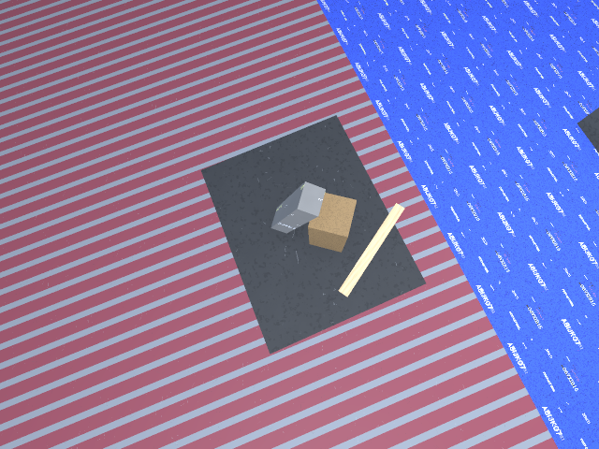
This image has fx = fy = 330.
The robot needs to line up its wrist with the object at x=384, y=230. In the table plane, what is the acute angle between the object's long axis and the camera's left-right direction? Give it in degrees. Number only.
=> 55
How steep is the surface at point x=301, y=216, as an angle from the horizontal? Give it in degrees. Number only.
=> 90
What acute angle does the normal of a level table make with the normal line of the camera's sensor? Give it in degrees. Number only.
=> 16
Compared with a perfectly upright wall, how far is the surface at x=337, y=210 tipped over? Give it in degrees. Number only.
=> 90
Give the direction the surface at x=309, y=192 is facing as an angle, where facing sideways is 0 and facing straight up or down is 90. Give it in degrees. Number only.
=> 70
